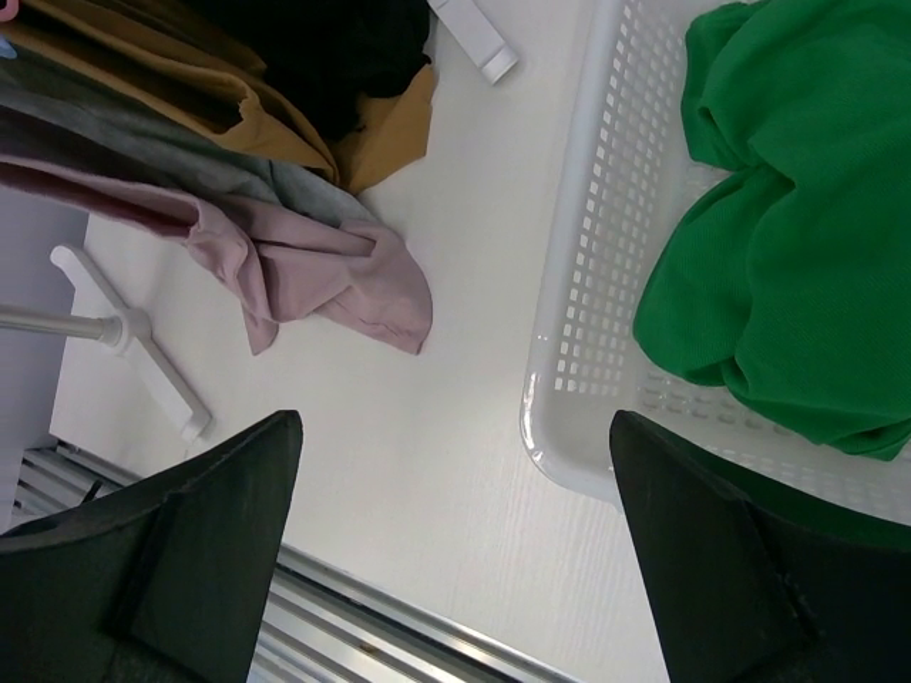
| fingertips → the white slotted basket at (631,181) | 257 millimetres |
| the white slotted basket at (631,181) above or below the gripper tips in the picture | above |
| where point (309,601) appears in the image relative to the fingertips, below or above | below |
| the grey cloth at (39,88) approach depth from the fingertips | 231 millimetres |
